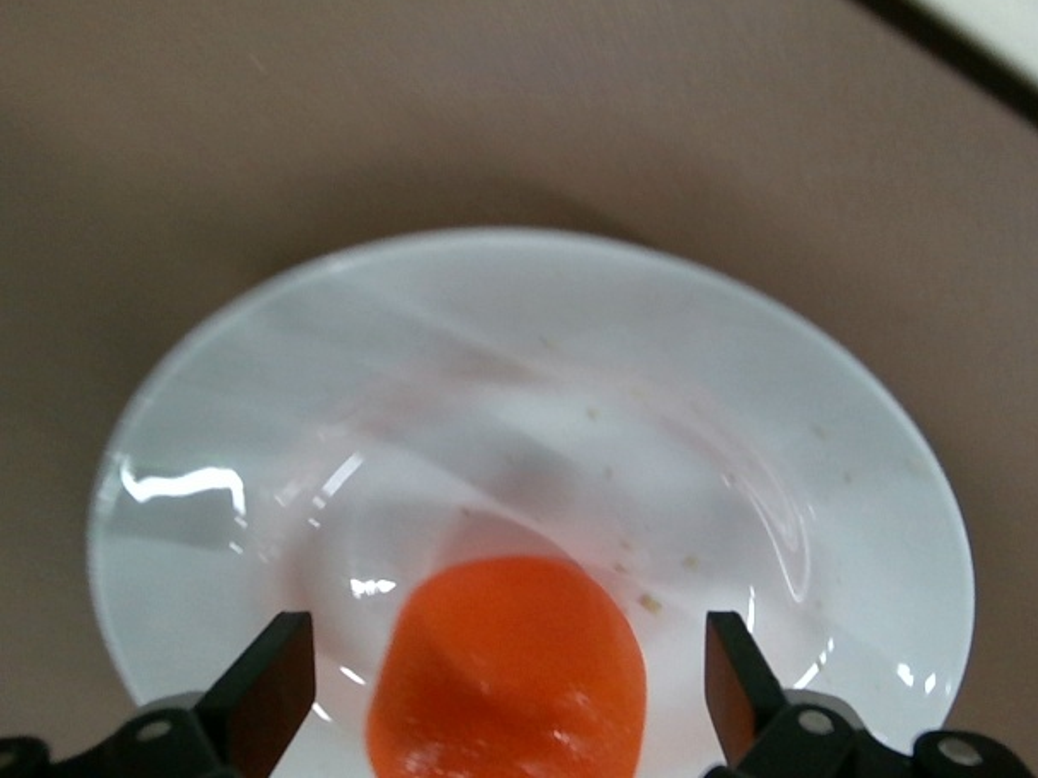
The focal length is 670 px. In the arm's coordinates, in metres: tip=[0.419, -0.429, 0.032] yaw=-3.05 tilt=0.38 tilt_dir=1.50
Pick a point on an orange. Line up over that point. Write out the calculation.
Orange: at (508, 676)
Where the gripper would land: (514, 604)
Error right in the image ≈ 0.000 m
Error up in the image ≈ -0.007 m
Image right, in the arm's axes = (cos(yaw), sin(yaw)) = (cos(-3.05), sin(-3.05)) = (-0.996, -0.091)
Image up, in the arm's axes = (-sin(yaw), cos(yaw)) = (0.091, -0.996)
Move = error right * image right + error up * image up = 0.000 * (-0.996, -0.091) + (-0.007) * (0.091, -0.996) = (-0.001, 0.007) m
New position = tip + move = (0.419, -0.429) + (-0.001, 0.007) = (0.418, -0.422) m
Length of the move = sqrt((-0.001)^2 + 0.007^2) = 0.007 m
Lined up already (within 0.02 m)? 0.007 < 0.02, so yes
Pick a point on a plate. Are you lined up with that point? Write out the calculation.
Plate: at (513, 368)
Where the gripper would land: (514, 604)
Error right in the image ≈ -0.001 m
Error up in the image ≈ 0.056 m
Image right, in the arm's axes = (cos(yaw), sin(yaw)) = (cos(-3.05), sin(-3.05)) = (-0.996, -0.091)
Image up, in the arm's axes = (-sin(yaw), cos(yaw)) = (0.091, -0.996)
Move = error right * image right + error up * image up = -0.001 * (-0.996, -0.091) + 0.056 * (0.091, -0.996) = (0.006, -0.056) m
New position = tip + move = (0.419, -0.429) + (0.006, -0.056) = (0.425, -0.485) m
Length of the move = sqrt(0.006^2 + (-0.056)^2) = 0.056 m
Lined up (within 0.02 m)? 0.056 >= 0.02, so no
